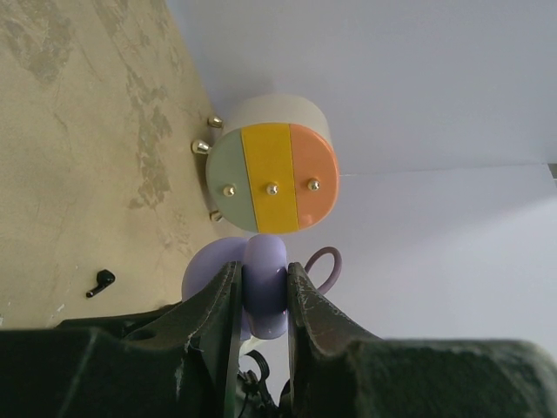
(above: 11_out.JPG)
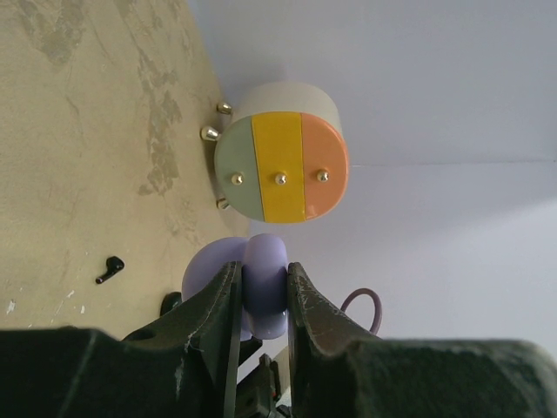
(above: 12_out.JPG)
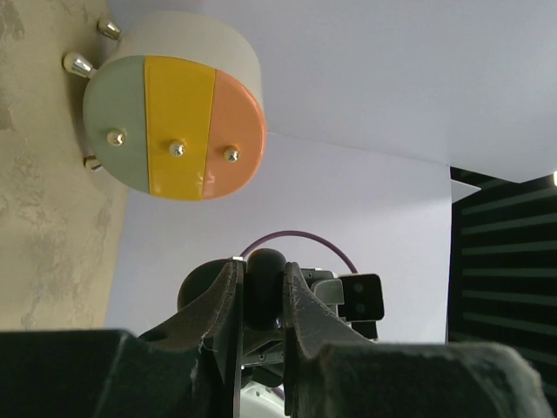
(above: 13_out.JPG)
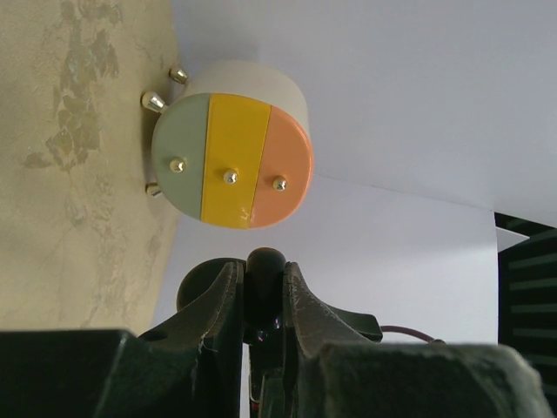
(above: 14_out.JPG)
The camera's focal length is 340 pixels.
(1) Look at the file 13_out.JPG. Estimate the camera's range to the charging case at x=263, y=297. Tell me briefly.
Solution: Close to 0.138m.
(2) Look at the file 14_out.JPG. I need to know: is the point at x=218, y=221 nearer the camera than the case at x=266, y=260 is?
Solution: No
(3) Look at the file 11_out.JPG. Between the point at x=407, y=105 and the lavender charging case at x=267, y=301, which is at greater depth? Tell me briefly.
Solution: The point at x=407, y=105.
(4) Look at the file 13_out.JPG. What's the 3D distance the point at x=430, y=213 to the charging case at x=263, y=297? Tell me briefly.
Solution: They're about 1.016m apart.
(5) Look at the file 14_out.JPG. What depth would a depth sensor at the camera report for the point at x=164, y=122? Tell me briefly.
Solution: I'd estimate 0.458m.
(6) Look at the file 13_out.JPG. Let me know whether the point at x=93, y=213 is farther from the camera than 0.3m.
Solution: Yes
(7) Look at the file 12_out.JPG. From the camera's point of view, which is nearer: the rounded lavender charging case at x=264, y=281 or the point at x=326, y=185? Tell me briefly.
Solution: The rounded lavender charging case at x=264, y=281 is closest.
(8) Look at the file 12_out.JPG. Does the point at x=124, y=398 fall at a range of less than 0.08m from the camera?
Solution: Yes
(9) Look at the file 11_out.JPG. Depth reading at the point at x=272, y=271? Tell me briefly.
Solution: The depth is 0.139m.
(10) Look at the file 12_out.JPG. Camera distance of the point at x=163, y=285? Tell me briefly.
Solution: 0.445m, roughly.
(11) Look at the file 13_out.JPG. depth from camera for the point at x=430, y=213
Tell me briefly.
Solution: Approximately 1.042m.
